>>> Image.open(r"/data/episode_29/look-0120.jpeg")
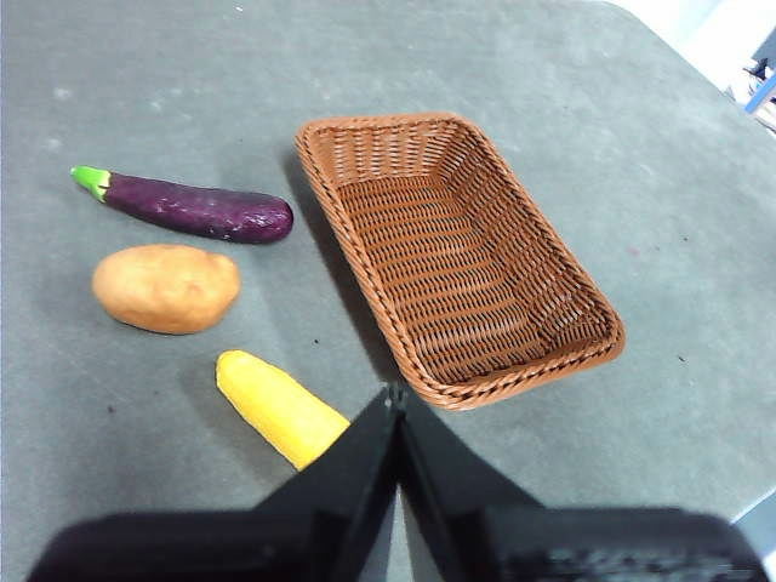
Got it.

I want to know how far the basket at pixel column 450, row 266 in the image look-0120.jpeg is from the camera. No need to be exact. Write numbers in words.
fifty-one centimetres
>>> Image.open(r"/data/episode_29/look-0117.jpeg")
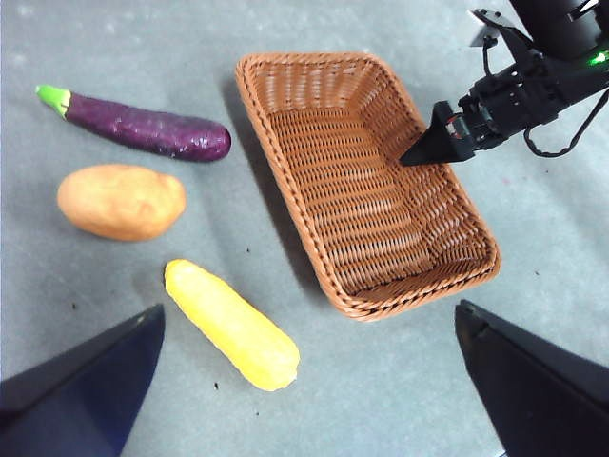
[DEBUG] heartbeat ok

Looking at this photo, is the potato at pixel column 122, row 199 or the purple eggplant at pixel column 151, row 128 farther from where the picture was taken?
the purple eggplant
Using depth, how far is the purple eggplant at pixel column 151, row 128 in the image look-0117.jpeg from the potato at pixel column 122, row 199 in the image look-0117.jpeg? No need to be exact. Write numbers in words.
ten centimetres
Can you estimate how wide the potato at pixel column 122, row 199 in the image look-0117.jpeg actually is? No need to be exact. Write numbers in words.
six centimetres
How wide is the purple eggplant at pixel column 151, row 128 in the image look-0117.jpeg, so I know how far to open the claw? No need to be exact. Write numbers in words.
four centimetres
